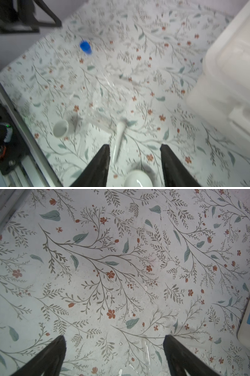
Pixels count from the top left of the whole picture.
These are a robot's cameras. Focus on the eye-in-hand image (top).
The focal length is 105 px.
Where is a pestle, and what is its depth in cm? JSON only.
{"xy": [119, 137], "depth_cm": 26.5}
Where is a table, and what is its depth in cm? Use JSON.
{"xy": [148, 65], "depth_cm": 34.3}
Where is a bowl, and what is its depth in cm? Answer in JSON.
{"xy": [138, 179], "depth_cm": 23.8}
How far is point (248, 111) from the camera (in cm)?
13.0
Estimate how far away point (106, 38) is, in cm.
40.4
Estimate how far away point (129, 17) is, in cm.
43.1
